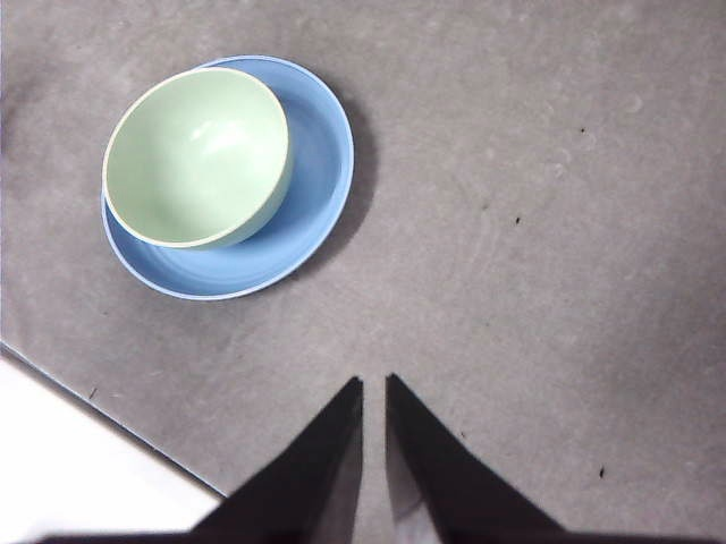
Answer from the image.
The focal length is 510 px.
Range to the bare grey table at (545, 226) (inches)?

13.9 in

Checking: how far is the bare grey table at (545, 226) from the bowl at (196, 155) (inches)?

10.7 in

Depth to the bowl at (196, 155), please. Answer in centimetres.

41.0 cm

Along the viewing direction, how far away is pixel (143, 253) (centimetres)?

38.6 cm

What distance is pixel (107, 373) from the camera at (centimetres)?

38.0 cm

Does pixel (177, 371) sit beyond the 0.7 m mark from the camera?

no

